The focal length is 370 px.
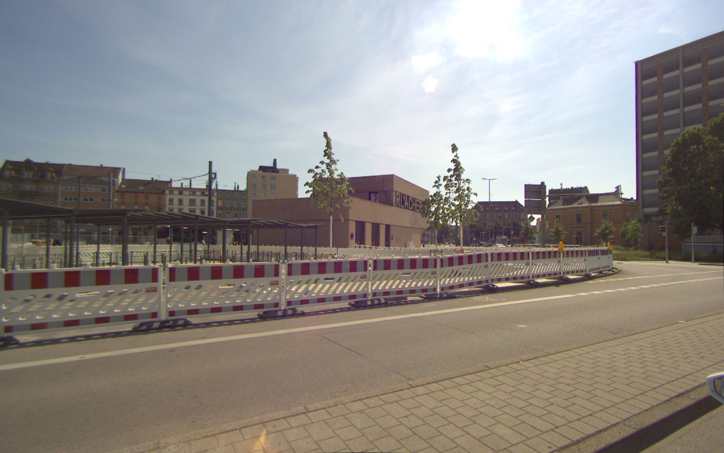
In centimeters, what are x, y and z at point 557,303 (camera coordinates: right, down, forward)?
(426, 159, 823)

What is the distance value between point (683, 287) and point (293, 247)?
65.3 ft

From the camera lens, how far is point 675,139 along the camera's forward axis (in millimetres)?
48526

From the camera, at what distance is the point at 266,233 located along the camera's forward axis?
3019 cm

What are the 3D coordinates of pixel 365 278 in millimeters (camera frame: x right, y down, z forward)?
(47, 1776, 13820)

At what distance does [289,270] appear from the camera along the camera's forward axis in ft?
25.4

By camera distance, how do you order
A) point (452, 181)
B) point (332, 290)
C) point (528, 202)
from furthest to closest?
point (528, 202), point (452, 181), point (332, 290)

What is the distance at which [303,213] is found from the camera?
28.6m

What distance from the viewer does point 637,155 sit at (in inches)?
3018

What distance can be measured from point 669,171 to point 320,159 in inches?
2124

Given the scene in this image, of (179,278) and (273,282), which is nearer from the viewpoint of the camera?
(179,278)

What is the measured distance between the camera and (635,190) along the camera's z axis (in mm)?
76909

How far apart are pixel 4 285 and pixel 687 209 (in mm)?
65393

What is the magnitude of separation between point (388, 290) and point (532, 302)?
131 inches

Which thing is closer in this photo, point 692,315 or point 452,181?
point 692,315

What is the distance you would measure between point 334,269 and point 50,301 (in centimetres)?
668

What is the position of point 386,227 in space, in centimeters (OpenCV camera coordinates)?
(204, -16, 3472)

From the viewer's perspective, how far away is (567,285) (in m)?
11.7

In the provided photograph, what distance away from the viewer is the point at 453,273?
16.0 meters

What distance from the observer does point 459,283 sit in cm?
1051

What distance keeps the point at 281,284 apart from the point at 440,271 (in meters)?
7.77

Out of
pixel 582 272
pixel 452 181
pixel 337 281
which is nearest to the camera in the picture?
pixel 337 281

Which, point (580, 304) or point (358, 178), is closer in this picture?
point (580, 304)
